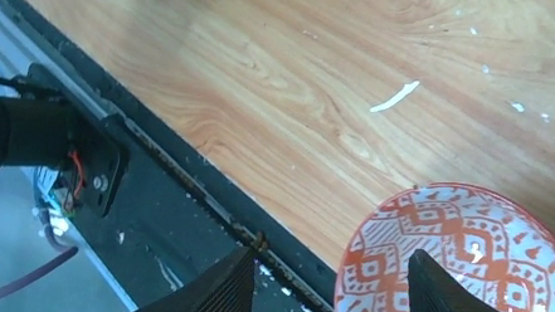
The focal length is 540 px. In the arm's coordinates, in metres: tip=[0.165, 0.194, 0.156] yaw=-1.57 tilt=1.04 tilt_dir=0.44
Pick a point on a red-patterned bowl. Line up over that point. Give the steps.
Red-patterned bowl: at (454, 220)
Going straight down, the gripper lands at: (502, 236)
Gap right in the picture ≈ -0.021 m
Gap up in the picture ≈ 0.007 m
Picture right, in the arm's axes = (cos(yaw), sin(yaw)) = (cos(-1.57), sin(-1.57)) = (0.001, -1.000)
Picture up, in the arm's axes = (-sin(yaw), cos(yaw)) = (1.000, 0.001)
Move = gap right × picture right + gap up × picture up = -0.021 × (0.001, -1.000) + 0.007 × (1.000, 0.001) = (0.007, 0.021) m
Target = tip + move = (0.165, 0.194) + (0.007, 0.021) = (0.172, 0.215) m
Length of the move = √(0.007² + 0.021²) = 0.022 m
Already lined up (within 0.02 m)? 0.022 ≥ 0.02, so no
